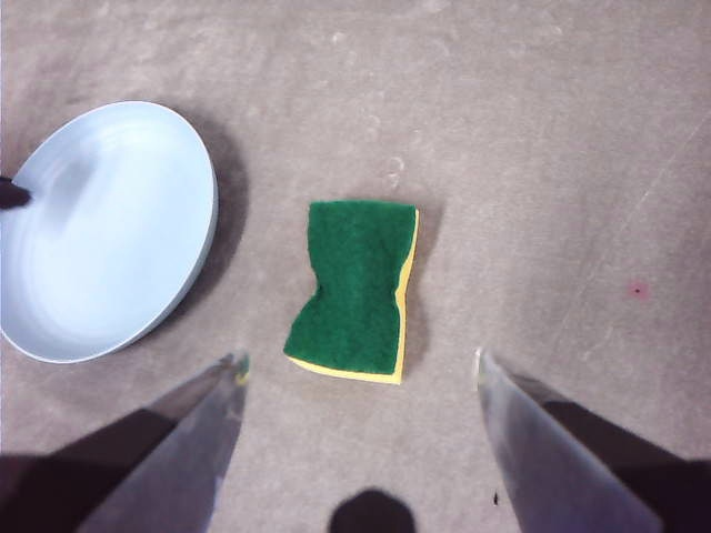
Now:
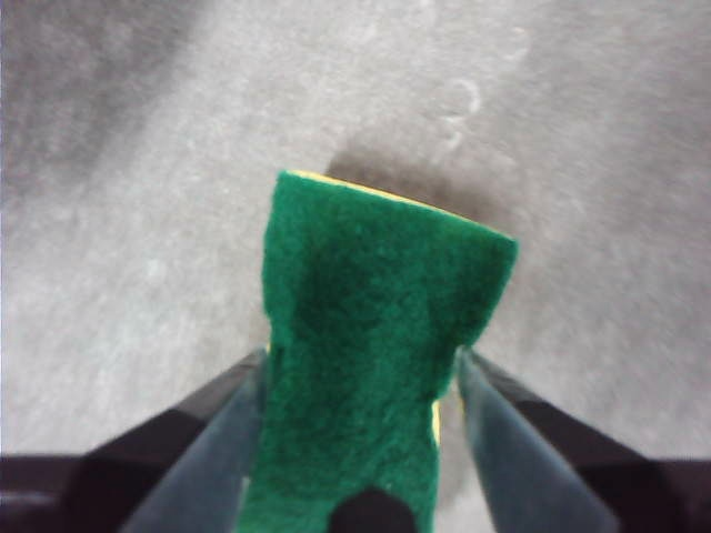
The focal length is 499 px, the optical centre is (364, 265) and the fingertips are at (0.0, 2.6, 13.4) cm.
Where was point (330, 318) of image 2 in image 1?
[337, 256]
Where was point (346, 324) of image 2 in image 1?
[344, 257]
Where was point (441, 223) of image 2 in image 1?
[379, 204]
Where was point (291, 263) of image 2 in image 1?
[319, 238]
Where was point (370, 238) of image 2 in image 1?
[349, 217]
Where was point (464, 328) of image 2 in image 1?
[399, 248]
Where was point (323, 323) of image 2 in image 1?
[335, 259]
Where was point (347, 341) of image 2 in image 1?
[346, 262]
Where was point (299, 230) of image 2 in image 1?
[321, 223]
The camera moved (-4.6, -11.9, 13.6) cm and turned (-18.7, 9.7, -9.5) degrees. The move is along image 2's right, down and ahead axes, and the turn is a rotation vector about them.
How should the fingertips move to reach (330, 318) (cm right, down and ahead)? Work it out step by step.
In image 1: (337, 256)
Lens distortion: small
Without the rotation = (337, 256) rotated by (18.7, -9.7, 9.5) degrees = (262, 72)
Parallax in y = 72 − 318 = -246 px
Pixels from centre = 72 − 265 = -193 px
Depth = (focal length × move down − pixels from centre × move ahead) / parallax = (499 × (-11.9) − (-193) × 13.6) / (-246) = (-5938.1 − (-2624.8)) / (-246) = -3313.3 / (-246) = 13.5 cm
Right of the camera = (x − centre x) × depth / focal length = (330 − 364) × 13.5 / 499 = -0.9 cm
Down from the camera = (y − centre y) × depth / focal length = (318 − 265) × 13.5 / 499 = 1.4 cm
Offset = (right, down, depth) − fingertips = (-0.9, 1.4, 13.5) − (0.0, 2.6, 13.4) = (-0.9, -1.2, 0.1) cm
Between the fingers? maybe
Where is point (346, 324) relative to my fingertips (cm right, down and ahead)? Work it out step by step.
In image 1: (344, 257)
Lens distortion: small
Without the rotation = (344, 257) rotated by (18.7, -9.7, 9.5) degrees = (270, 74)
Parallax in y = 74 − 324 = -250 px
Pixels from centre = 74 − 265 = -191 px
Depth = (focal length × move down − pixels from centre × move ahead) / parallax = (499 × (-11.9) − (-191) × 13.6) / (-250) = (-5938.1 − (-2597.6)) / (-250) = -3340.5 / (-250) = 13.4 cm
Right of the camera = (x − centre x) × depth / focal length = (346 − 364) × 13.4 / 499 = -0.5 cm
Down from the camera = (y − centre y) × depth / focal length = (324 − 265) × 13.4 / 499 = 1.6 cm
Offset = (right, down, depth) − fingertips = (-0.5, 1.6, 13.4) − (0.0, 2.6, 13.4) = (-0.5, -1.0, 0.0) cm
Between the fingers? yes
